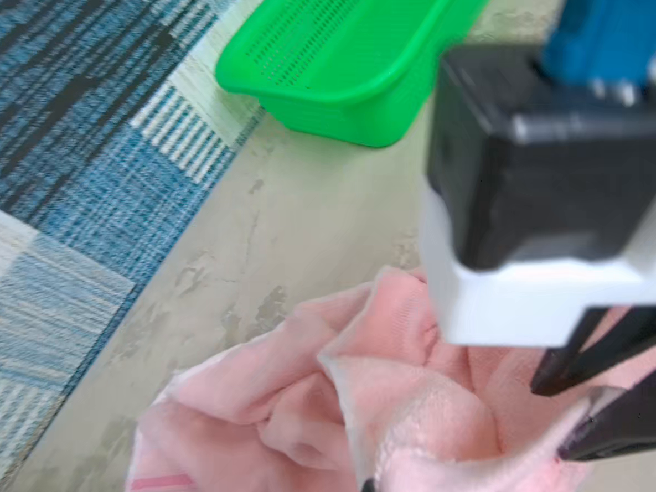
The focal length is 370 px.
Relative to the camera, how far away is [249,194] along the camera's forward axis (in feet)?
1.568

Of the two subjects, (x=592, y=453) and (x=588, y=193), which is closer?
(x=588, y=193)

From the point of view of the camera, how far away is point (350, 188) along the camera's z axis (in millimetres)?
405

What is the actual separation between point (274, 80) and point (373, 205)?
9.41 inches

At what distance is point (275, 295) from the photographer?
38.0 centimetres

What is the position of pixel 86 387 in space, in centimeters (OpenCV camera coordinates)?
(-24.7, 14.0, 43.8)

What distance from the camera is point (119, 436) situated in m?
0.384

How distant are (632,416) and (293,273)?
313mm

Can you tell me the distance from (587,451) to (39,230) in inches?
19.69

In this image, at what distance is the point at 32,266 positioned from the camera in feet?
1.429

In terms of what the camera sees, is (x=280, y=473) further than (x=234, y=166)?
No

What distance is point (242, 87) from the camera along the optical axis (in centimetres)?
40.8

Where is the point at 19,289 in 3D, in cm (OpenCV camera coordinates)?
(-30.3, 4.2, 43.1)

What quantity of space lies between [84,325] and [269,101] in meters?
0.319

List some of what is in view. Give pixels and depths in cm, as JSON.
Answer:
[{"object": "pink towel", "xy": [252, 444], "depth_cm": 29.1}]

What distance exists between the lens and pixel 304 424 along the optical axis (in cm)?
24.1

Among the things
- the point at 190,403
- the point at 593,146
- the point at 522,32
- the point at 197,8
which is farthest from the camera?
the point at 197,8

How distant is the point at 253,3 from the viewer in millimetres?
556
